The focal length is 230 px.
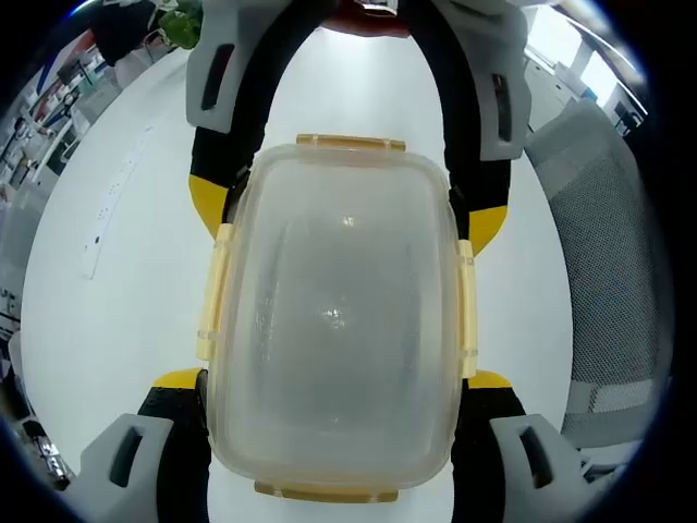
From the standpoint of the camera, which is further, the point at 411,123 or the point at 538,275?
the point at 411,123

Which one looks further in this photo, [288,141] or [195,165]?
[288,141]

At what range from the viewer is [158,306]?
15.0 centimetres

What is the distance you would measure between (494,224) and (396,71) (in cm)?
36.0

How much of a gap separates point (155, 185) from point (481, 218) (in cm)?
30.8

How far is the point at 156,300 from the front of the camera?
15.2 cm

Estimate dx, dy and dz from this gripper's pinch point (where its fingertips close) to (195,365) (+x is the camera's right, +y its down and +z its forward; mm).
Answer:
(-109, 27, 13)

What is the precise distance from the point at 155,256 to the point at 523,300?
0.342 m

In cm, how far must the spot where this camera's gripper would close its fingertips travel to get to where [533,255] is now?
21.0

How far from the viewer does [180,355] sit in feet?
0.455

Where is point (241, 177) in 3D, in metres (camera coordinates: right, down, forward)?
(-0.044, -0.038, 0.089)

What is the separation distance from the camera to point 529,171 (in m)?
0.215

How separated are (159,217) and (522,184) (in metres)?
0.411

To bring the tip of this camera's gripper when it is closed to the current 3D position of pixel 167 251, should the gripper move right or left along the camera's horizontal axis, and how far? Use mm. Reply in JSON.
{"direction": "left", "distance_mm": 158}

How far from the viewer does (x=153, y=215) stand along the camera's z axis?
179 millimetres

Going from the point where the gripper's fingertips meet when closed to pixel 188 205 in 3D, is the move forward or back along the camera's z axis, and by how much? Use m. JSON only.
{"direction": "forward", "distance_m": 0.058}

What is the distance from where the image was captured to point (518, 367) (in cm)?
13.9

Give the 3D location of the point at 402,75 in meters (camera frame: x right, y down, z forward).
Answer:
(0.098, -0.306, 0.272)

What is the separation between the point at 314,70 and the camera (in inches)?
10.61

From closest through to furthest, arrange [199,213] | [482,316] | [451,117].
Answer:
1. [451,117]
2. [199,213]
3. [482,316]

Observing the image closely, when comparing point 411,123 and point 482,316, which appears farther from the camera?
point 411,123

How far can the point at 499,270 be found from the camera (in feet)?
0.549

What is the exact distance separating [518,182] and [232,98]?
29.5cm

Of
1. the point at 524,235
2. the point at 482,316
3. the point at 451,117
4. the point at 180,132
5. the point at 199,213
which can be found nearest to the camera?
the point at 451,117

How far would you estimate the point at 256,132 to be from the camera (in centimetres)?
8.0

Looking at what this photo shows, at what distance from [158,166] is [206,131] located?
0.772 feet

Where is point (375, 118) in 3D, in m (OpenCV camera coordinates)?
(0.038, -0.166, 0.223)
